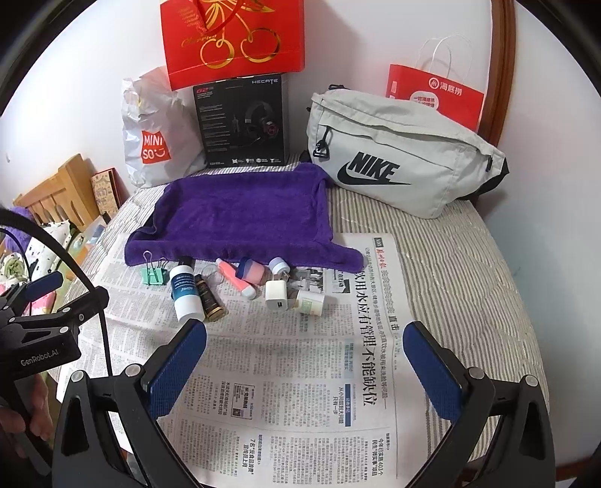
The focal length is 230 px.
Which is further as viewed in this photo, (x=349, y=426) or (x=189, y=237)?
(x=189, y=237)

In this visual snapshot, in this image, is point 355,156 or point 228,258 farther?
point 355,156

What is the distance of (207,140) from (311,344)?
0.52 meters

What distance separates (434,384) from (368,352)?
0.654ft

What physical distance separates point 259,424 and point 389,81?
0.66 meters

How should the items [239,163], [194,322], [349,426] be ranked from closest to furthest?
[194,322]
[349,426]
[239,163]

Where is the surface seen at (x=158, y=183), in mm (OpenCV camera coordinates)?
(-395, -196, 512)

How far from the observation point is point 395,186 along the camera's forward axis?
0.39 metres

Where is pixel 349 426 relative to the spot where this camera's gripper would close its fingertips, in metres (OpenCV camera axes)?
(0.046, 0.143, 0.064)

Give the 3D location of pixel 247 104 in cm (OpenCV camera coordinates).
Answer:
(-12.8, -33.4, 42.1)

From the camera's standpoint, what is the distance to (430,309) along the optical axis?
11.52 inches

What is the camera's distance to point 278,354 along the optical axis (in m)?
0.26

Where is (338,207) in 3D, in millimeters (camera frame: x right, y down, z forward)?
(63, -93, 435)

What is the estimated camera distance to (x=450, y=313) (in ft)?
0.93

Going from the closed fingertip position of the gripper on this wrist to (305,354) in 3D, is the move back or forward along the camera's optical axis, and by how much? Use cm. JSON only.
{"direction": "forward", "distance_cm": 13.1}

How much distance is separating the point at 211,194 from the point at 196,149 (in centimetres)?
15.6

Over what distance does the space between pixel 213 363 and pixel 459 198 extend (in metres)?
0.60

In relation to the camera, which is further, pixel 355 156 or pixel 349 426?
pixel 355 156

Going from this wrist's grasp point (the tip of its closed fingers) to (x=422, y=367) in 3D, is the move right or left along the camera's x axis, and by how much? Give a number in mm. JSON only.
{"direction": "right", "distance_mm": 50}

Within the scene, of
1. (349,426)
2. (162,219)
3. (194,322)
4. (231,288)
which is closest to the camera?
(194,322)

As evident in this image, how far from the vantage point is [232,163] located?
21.55 inches

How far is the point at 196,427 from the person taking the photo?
0.19 metres

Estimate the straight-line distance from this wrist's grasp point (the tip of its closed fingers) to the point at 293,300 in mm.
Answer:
187

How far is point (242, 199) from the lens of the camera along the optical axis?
1.480 feet

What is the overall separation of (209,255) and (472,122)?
65.9 centimetres

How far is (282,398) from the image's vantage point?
225 millimetres

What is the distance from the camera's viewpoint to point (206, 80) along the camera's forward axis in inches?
14.44
